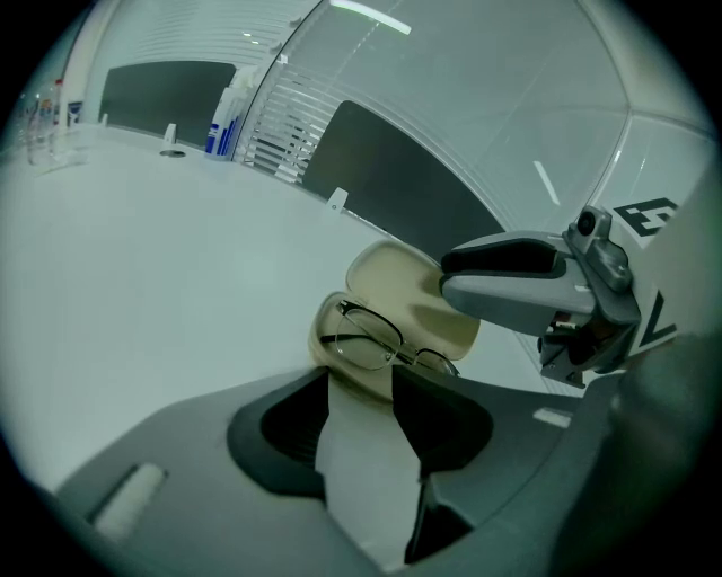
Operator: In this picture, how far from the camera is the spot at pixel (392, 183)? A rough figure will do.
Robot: 392 mm
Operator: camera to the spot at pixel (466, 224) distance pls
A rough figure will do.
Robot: 461 mm
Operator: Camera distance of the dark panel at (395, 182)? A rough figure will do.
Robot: 390 mm
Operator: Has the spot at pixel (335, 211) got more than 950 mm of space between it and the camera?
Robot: no
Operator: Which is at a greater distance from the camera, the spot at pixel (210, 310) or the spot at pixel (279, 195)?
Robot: the spot at pixel (279, 195)
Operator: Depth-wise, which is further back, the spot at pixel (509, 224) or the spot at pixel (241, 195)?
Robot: the spot at pixel (509, 224)
